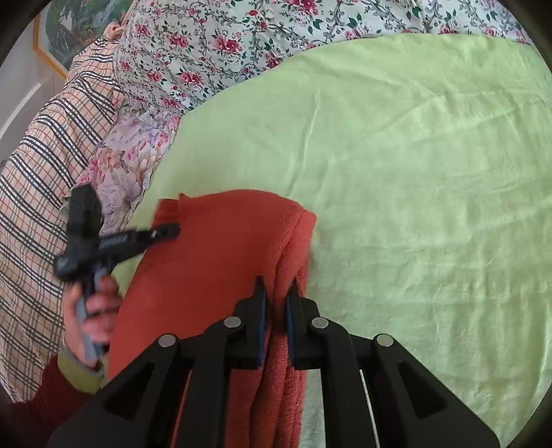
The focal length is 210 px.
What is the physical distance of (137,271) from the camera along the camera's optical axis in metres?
0.214

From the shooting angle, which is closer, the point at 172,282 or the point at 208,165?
the point at 172,282

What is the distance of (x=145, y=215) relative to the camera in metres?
0.397

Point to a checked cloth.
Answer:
[40,165]

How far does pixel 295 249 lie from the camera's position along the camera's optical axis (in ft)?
0.364

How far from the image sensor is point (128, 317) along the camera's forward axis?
0.580 ft

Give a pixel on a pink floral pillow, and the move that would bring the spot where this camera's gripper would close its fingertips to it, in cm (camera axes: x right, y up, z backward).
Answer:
(127, 155), offset (-38.4, 23.0, -31.0)

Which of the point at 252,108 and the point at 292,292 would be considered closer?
the point at 292,292

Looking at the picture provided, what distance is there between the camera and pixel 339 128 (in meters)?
0.181

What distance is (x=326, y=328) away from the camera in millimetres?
73

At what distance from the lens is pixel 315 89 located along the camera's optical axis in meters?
0.215

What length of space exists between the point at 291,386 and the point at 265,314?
0.041 meters

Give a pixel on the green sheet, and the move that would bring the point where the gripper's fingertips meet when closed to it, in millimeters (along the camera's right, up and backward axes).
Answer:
(414,172), offset (106, 80, -4)

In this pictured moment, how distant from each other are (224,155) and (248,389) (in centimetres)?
27.6

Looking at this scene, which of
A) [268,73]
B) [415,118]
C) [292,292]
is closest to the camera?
[292,292]

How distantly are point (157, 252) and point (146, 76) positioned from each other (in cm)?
46.1

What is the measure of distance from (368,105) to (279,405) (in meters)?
0.243

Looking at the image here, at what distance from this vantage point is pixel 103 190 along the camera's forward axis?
42.6cm

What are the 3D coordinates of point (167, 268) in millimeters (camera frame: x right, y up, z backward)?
(-100, -37, -181)

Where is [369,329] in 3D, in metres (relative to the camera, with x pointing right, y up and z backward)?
(0.058, -0.060, -0.110)
